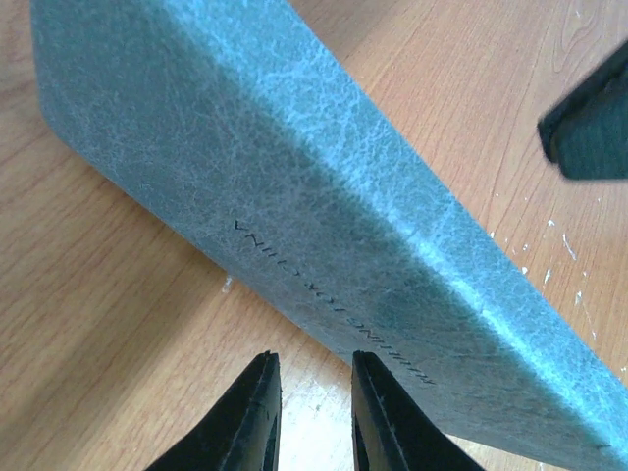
Q1. What's the distance to the spot at (212,424) from the camera position?
A1. 2.4 inches

Q2. By what amount is the spot at (152,447) deeper than the spot at (576,397)?
A2. 1.3 inches

Q3. Is it the spot at (158,455) or the spot at (474,72) that's closer to the camera?
A3. the spot at (158,455)

Q4. Tell me the distance between the camera and the spot at (447,296).
A4. 2.5 inches

Q5. camera to the spot at (370,345) distance pls
A5. 3.9 inches

Q6. How far is the spot at (447,296) located from the spot at (370,345)?
A6. 1.7 inches

Q7. Can you measure the spot at (212,424) to the spot at (474,72)?
A7. 8.9 inches

Q8. Distance of the spot at (158,455) relative to the spot at (152,447)?
A8. 0.1 inches

